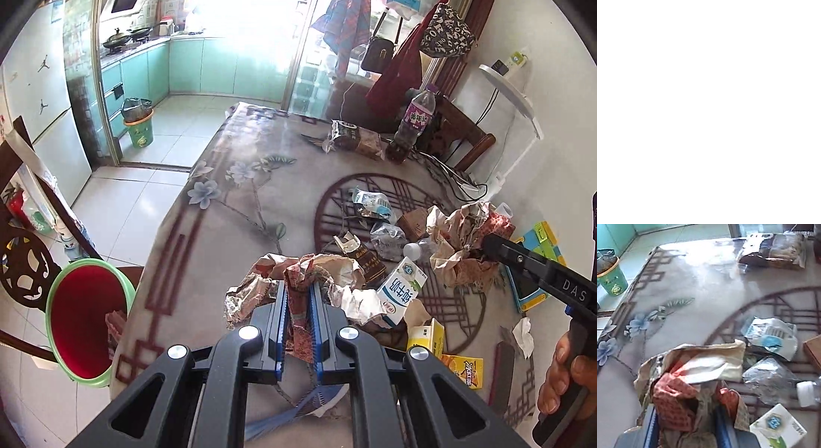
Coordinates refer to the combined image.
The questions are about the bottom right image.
[INFO] nearer the camera, the snack bag at (773, 252) or the milk carton at (777, 429): milk carton
[INFO] the spot at (703, 308) distance from lens (inches): 19
[INFO] less depth (the spot at (695, 323) vs the spot at (599, 297)): spot at (695, 323)
[INFO] depth at the spot at (635, 409) (inches): 14
[INFO] the spot at (705, 411) or the spot at (601, 298) in front: spot at (705, 411)
[INFO] the spot at (680, 226) camera range (inches): 104
